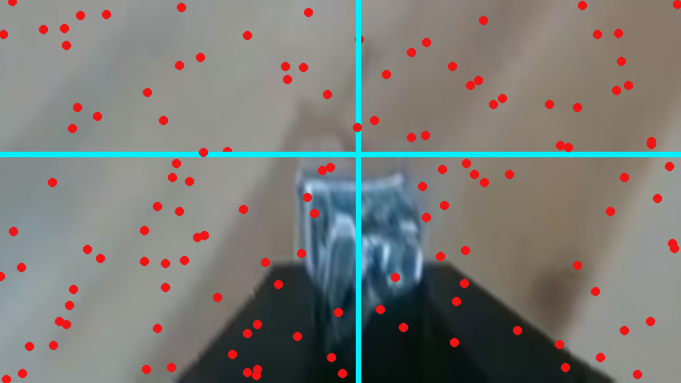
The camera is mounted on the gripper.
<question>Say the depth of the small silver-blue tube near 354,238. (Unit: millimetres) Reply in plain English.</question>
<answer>Close to 97 mm.</answer>
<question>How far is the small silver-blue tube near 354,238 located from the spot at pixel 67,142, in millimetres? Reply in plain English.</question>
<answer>Looks like 115 mm.</answer>
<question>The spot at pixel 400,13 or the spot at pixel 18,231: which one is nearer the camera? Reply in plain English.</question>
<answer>The spot at pixel 18,231 is nearer the lens.</answer>
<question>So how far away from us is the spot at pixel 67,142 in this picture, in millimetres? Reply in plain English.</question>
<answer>189 mm or so.</answer>
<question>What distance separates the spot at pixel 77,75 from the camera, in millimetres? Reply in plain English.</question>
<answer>Approximately 195 mm.</answer>
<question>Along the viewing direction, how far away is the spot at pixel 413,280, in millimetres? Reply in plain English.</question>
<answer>The depth is 97 mm.</answer>
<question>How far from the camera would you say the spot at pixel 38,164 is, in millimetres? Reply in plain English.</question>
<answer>Its depth is about 185 mm.</answer>
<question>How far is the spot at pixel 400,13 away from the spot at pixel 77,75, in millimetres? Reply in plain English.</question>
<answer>roughly 89 mm</answer>
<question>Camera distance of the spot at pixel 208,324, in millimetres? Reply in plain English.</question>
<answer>Close to 183 mm.</answer>
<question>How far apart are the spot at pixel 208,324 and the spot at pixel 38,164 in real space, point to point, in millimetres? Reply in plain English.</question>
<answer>Roughly 55 mm.</answer>
